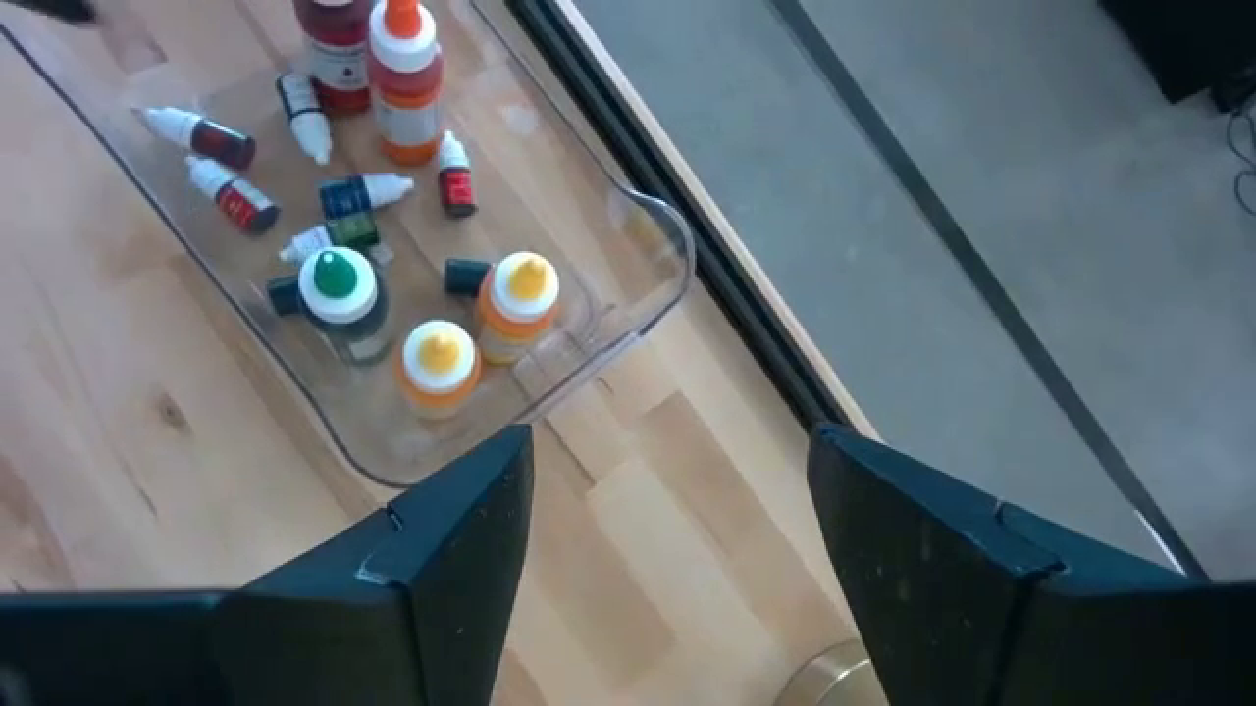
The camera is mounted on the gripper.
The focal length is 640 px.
Which side of the frame, right or left, is free of the small red-labelled bottle near [250, 208]?
(A) left
(B) right
=> B
Which way should the white cap near [438, 350] slide to get farther from the centre of the photo, left or right?
(A) right
(B) left
=> B
